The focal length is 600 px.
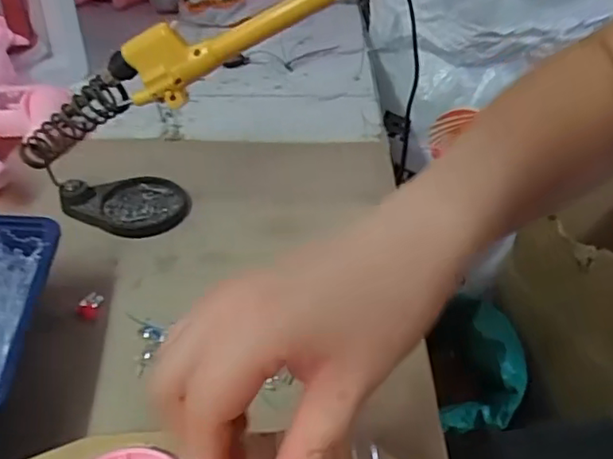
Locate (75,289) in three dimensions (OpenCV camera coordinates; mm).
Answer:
(-154, 40, 397)

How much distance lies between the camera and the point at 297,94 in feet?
2.029

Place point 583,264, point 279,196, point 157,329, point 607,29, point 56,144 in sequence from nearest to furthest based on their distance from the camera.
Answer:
point 607,29, point 157,329, point 56,144, point 279,196, point 583,264

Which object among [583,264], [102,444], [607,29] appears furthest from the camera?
[583,264]

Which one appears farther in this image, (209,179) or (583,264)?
(583,264)

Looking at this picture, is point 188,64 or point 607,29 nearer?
point 607,29

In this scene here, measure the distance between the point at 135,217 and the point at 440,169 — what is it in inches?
10.59

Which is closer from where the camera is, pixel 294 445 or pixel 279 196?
pixel 294 445

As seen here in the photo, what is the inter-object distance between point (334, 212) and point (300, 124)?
0.594 ft

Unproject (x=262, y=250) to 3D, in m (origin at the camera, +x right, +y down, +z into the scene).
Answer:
(-0.033, 0.016, 0.442)

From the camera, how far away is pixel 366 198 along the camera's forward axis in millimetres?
468

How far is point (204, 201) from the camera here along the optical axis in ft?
1.570

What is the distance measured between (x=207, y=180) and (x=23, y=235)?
0.166m

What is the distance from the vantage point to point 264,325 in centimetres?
19.9

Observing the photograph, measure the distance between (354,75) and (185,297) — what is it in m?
0.365

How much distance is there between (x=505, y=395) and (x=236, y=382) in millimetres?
642

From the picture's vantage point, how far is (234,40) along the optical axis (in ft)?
1.265

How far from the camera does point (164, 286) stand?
39.7cm

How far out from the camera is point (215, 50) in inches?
15.33

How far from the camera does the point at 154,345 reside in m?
0.364

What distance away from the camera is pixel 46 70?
2.172ft

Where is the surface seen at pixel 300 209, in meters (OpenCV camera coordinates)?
(-0.005, -0.016, 0.471)
